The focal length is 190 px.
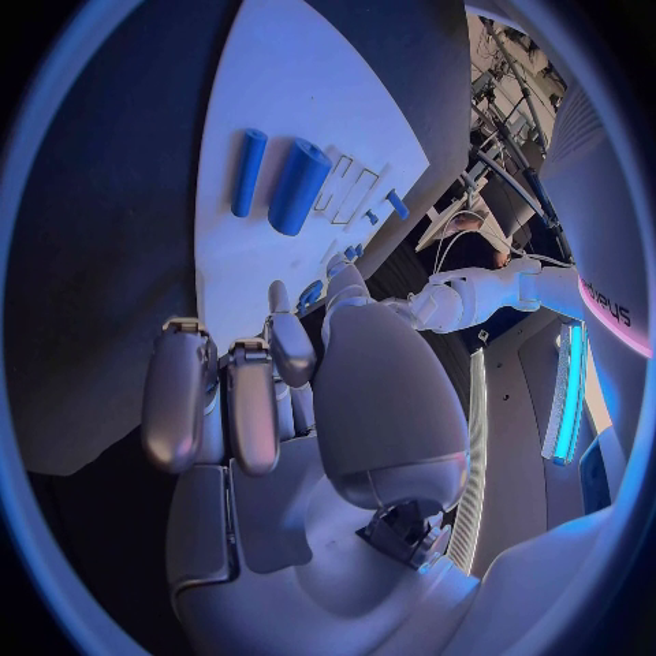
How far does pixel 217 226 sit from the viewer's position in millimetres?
126

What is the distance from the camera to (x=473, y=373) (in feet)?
7.52

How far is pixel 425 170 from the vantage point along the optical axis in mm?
295

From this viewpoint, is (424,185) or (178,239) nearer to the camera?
(178,239)

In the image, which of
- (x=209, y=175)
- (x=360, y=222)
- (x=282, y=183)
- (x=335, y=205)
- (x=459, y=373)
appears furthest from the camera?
(x=459, y=373)

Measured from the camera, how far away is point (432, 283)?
0.36 m

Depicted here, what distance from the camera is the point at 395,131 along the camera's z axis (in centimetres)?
15.9

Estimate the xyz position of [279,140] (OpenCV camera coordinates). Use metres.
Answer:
(-0.031, -0.107, 0.103)

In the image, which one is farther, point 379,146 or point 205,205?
point 379,146

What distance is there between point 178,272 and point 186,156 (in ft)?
0.28

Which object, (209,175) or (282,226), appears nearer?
(209,175)

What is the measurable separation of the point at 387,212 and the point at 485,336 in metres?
3.19

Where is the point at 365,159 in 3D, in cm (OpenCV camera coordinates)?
(4.9, -15.5, 17.4)

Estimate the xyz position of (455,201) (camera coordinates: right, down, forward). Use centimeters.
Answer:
(108.7, -82.9, 114.1)

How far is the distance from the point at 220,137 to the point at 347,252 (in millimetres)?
285

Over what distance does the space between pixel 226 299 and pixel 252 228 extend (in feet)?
0.29

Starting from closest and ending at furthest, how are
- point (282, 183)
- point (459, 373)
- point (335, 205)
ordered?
point (282, 183), point (335, 205), point (459, 373)

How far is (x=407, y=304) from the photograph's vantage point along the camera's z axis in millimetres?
388

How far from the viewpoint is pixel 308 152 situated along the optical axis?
4.25 inches

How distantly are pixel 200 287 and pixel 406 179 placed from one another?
35.1 cm

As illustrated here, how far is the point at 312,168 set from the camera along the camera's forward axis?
0.370 ft

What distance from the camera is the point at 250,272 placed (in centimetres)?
20.6

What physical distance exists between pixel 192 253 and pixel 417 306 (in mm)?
389
